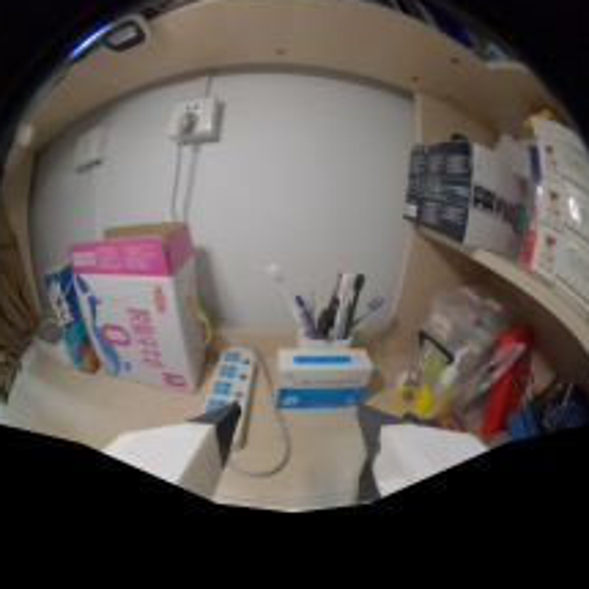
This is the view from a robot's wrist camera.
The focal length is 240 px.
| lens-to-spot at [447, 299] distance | 35 cm. |
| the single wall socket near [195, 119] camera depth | 31 cm. |
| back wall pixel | [316, 195] |
